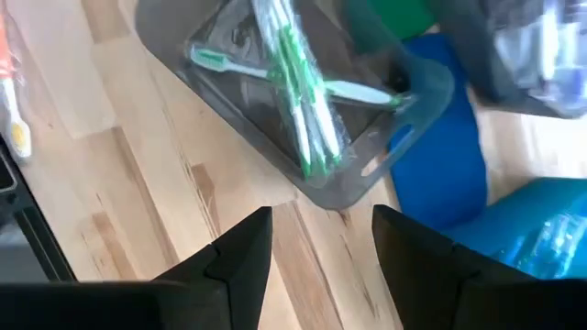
- Would the gripper have to move left or right to meet the toothbrush at [19, 129]?
- left
- How far must the end effector move forward until its tips are level with the toothbrush at [19, 129]?
- ~5.9 inches
